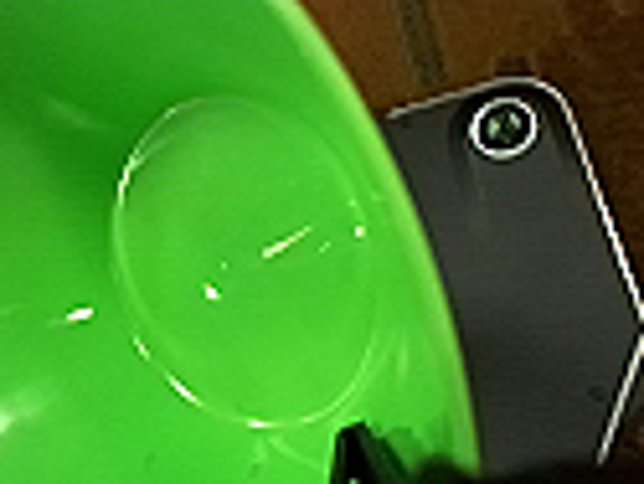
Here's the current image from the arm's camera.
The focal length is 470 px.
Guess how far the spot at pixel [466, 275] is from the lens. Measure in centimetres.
43.4 centimetres.

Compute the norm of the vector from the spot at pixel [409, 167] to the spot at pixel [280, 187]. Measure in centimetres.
~33.8 centimetres

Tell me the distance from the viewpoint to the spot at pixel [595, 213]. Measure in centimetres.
Maybe 40.9 centimetres.

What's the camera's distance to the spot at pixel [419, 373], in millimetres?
I'd say 113 millimetres.

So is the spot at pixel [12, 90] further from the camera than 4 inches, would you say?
yes

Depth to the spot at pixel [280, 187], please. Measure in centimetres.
It's 15.1 centimetres away.

